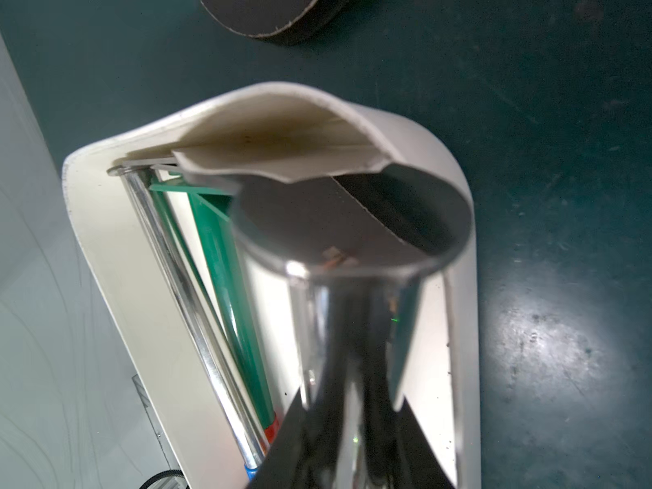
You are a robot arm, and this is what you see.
Based on this photo, what's the distance between point [571, 209] and point [489, 164] (meters)? Format: JSON
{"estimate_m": 0.035}

From this vantage point, how far off is point [571, 209] (meters)? Format: JSON
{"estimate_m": 0.101}

How far away does point [53, 344] sit from the point where this was shot (meters)? Format: JSON
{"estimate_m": 0.475}

Where along the depth axis is point [115, 219], counting from the camera (meters)? Format: JSON
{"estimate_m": 0.201}

